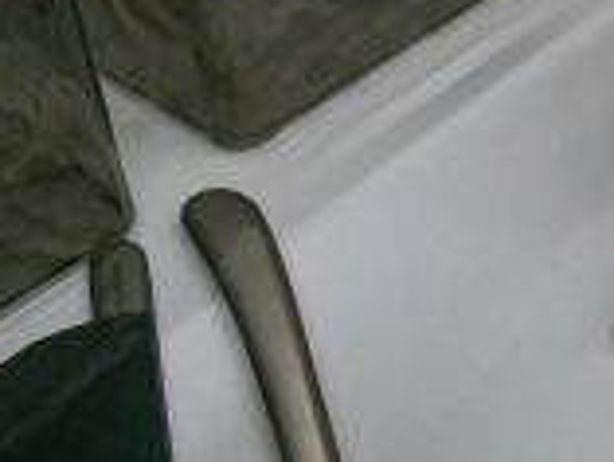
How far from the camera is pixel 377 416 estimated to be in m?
0.179

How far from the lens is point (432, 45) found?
0.914ft

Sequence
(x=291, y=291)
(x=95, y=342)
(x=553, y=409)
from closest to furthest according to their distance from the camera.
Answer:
(x=95, y=342)
(x=553, y=409)
(x=291, y=291)

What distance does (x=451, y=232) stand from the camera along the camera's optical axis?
0.710 feet

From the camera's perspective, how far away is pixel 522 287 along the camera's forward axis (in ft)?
0.659

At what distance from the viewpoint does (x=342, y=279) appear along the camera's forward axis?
8.20 inches

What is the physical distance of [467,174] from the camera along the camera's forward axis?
0.232 m

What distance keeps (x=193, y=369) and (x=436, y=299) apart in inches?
2.23

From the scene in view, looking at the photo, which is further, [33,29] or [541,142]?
[541,142]

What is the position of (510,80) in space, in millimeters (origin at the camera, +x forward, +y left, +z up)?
(264, -64, 48)

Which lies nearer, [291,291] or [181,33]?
[291,291]

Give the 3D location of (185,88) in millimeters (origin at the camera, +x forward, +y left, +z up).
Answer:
(243, 30, 38)

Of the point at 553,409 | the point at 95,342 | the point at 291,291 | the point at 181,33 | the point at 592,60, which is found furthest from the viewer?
the point at 592,60

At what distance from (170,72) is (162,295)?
0.067m

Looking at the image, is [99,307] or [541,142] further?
[541,142]

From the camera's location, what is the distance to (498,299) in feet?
0.652

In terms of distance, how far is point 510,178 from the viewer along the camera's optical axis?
230mm

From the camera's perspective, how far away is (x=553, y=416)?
0.570 feet

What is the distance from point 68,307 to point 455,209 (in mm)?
95

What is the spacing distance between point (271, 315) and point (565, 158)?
0.097 meters

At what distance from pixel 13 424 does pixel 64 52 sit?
13.0 centimetres

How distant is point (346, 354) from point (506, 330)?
0.037 metres

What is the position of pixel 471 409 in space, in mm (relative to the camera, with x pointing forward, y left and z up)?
(177, -35, -38)
